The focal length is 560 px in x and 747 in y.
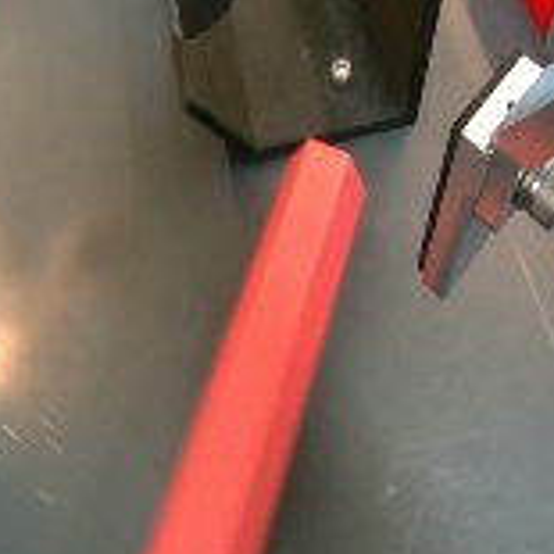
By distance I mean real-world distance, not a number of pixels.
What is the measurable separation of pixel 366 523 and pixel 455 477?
0.113ft

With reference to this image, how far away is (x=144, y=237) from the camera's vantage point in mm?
238

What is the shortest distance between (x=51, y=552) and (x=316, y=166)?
13.8 centimetres

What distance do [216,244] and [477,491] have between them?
0.123 m

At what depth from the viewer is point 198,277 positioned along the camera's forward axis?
0.755ft

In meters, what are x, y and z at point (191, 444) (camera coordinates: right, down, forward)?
(-0.027, 0.040, 0.180)

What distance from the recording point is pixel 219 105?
0.765 ft

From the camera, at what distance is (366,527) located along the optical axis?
0.193 m

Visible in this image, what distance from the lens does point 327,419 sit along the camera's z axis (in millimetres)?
208

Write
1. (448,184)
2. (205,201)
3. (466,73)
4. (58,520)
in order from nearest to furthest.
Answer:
(448,184), (58,520), (205,201), (466,73)

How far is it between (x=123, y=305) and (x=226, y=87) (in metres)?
0.084

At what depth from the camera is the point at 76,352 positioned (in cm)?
21.9

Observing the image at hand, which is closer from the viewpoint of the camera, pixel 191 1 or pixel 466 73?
pixel 191 1

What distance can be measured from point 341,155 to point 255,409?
0.083 metres

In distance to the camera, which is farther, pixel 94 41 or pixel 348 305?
pixel 94 41

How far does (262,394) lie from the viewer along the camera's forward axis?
0.181m

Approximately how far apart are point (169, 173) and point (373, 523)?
0.457 feet

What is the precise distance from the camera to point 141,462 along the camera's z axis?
0.666ft

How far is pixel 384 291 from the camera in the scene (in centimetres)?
22.6

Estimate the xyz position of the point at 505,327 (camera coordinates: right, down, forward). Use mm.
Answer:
(90, 15, 219)

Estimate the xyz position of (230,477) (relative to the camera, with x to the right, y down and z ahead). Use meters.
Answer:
(-0.014, 0.045, 0.172)

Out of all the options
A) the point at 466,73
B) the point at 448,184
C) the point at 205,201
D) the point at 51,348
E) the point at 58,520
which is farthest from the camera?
the point at 466,73

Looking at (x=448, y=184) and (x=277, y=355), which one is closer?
(x=448, y=184)
